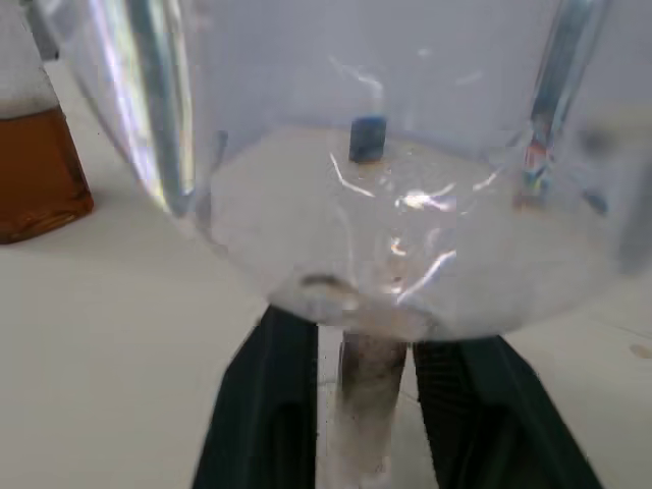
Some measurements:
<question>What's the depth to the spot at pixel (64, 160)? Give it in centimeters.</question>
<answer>Maybe 21.6 centimeters.</answer>
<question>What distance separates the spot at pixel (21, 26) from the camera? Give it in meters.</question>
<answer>Depth: 0.190 meters.</answer>
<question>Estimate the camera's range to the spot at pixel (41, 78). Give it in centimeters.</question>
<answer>Somewhere near 20.0 centimeters.</answer>
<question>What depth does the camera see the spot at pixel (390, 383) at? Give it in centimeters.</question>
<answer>The spot at pixel (390, 383) sits about 8.2 centimeters away.</answer>
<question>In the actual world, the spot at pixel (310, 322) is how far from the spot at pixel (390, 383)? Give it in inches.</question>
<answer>That's roughly 0.9 inches.</answer>
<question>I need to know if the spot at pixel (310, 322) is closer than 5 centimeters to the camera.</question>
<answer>no</answer>
